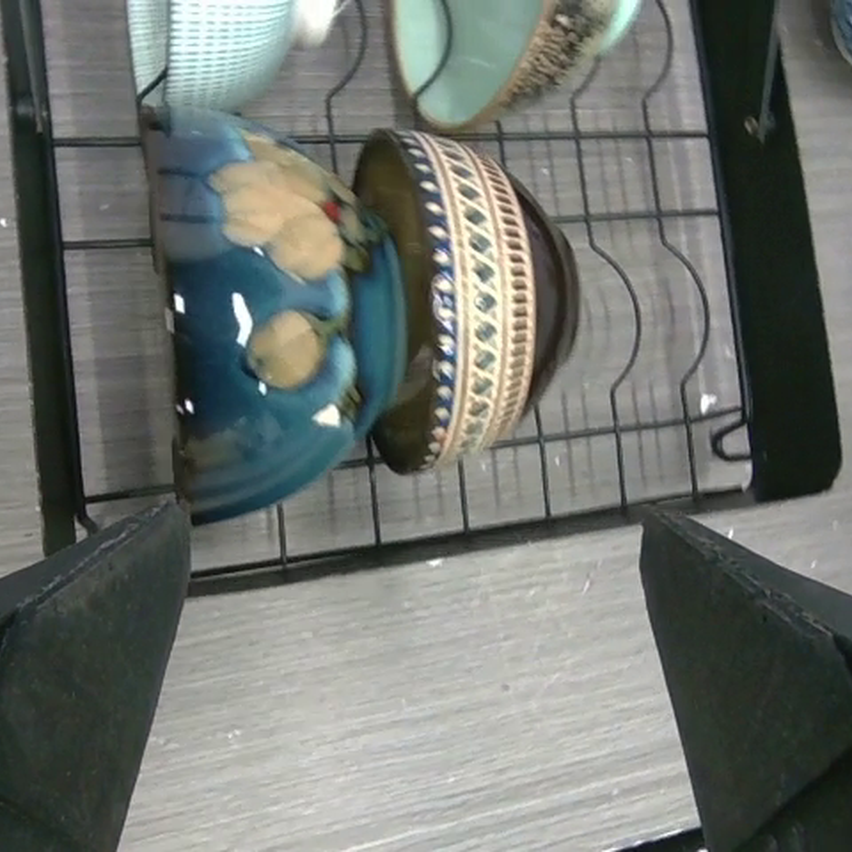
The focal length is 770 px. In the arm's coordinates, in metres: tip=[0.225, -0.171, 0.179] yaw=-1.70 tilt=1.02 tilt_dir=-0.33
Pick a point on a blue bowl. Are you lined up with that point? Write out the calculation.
Blue bowl: pixel (277, 261)
Where the gripper would land if lowered straight down: (293, 523)
Error right in the image ≈ -0.024 m
Error up in the image ≈ 0.061 m
Image right, in the arm's axes = (cos(yaw), sin(yaw)) = (cos(-1.70), sin(-1.70)) = (-0.129, -0.992)
Image up, in the arm's axes = (-sin(yaw), cos(yaw)) = (0.992, -0.129)
Move = error right * image right + error up * image up = -0.024 * (-0.129, -0.992) + 0.061 * (0.992, -0.129) = (0.064, 0.016) m
New position = tip + move = (0.225, -0.171) + (0.064, 0.016) = (0.289, -0.155) m
Length of the move = sqrt(0.064^2 + 0.016^2) = 0.066 m
Lined up (within 0.02 m)? 0.066 >= 0.02, so no
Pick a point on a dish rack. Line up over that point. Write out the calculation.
Dish rack: pixel (684, 418)
Where the gripper would land if lowered straight down: (293, 523)
Error right in the image ≈ 0.174 m
Error up in the image ≈ 0.047 m
Image right, in the arm's axes = (cos(yaw), sin(yaw)) = (cos(-1.70), sin(-1.70)) = (-0.129, -0.992)
Image up, in the arm's axes = (-sin(yaw), cos(yaw)) = (0.992, -0.129)
Move = error right * image right + error up * image up = 0.174 * (-0.129, -0.992) + 0.047 * (0.992, -0.129) = (0.024, -0.179) m
New position = tip + move = (0.225, -0.171) + (0.024, -0.179) = (0.249, -0.350) m
Length of the move = sqrt(0.024^2 + (-0.179)^2) = 0.181 m
Lined up to begin with (within 0.02 m)? 0.181 >= 0.02, so no
